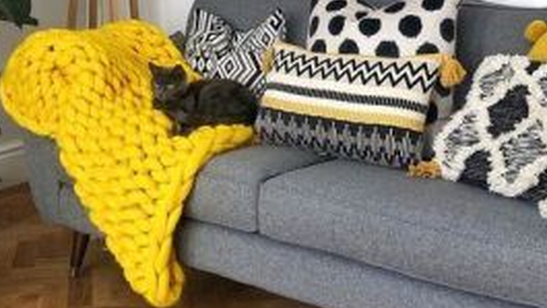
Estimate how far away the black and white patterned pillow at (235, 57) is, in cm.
301.0
